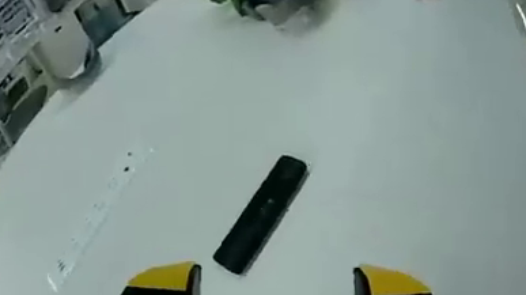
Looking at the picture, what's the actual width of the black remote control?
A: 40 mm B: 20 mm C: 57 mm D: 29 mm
A

